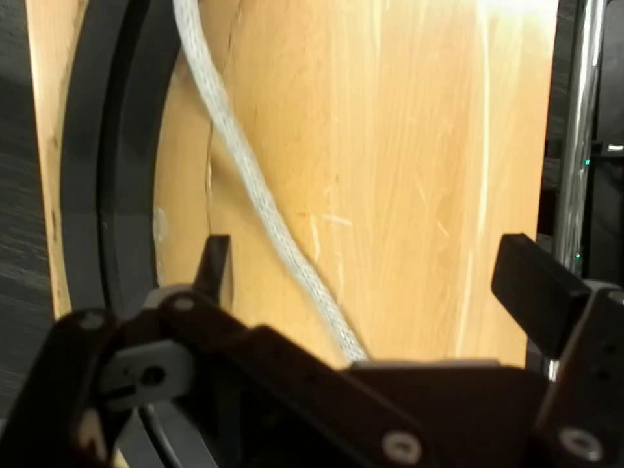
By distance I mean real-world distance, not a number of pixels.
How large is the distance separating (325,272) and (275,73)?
7.44 inches

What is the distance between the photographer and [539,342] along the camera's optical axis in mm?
139

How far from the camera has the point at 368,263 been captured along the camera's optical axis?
18.23 inches

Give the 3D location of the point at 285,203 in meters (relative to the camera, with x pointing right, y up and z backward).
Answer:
(-0.025, 0.028, -0.446)

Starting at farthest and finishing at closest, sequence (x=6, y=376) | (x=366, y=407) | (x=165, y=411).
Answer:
(x=6, y=376)
(x=165, y=411)
(x=366, y=407)

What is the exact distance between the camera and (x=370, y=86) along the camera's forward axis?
440 mm

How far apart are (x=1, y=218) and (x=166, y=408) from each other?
45.13 inches

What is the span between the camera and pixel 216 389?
0.096 metres

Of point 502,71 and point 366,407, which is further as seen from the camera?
point 502,71

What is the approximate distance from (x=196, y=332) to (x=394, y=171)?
377 millimetres

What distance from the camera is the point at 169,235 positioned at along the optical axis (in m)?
0.389

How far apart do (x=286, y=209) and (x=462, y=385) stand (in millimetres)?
363

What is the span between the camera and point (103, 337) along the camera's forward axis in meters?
0.098

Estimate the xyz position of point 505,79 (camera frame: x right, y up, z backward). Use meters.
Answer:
(0.177, 0.142, -0.451)

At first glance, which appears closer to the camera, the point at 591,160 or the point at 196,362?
the point at 196,362

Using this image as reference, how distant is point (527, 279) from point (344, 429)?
0.317ft

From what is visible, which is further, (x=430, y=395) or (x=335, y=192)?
(x=335, y=192)

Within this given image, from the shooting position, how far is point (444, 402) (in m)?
0.086

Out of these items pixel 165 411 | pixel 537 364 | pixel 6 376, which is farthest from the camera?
pixel 6 376

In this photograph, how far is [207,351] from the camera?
9.4 centimetres

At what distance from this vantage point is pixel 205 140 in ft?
1.314

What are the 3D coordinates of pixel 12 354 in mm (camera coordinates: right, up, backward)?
(-820, -331, -1264)

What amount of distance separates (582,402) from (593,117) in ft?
1.917
